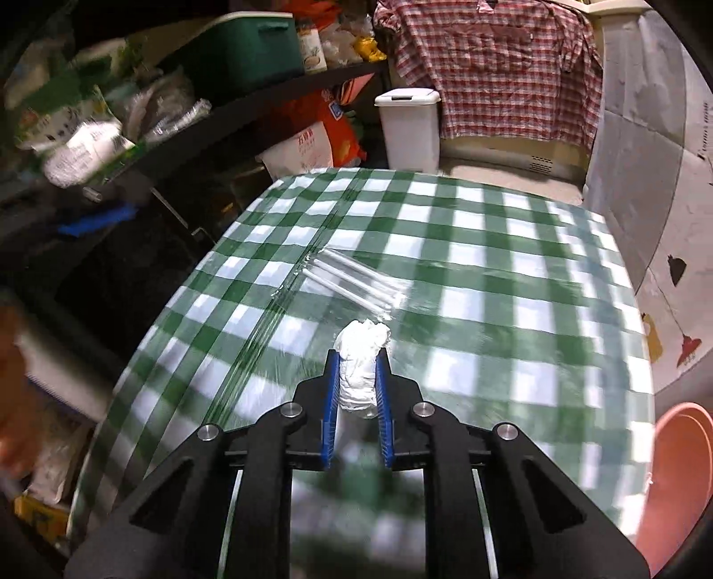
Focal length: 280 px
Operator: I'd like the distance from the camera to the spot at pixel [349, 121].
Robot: Roughly 0.751m
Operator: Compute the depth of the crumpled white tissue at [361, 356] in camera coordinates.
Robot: Roughly 0.126m
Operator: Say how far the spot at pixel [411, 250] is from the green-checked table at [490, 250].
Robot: Roughly 0.076m
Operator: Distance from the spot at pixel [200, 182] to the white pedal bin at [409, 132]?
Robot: Roughly 0.654m
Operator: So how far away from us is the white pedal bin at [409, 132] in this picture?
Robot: Roughly 0.766m
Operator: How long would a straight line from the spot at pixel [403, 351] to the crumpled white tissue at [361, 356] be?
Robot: Roughly 0.066m
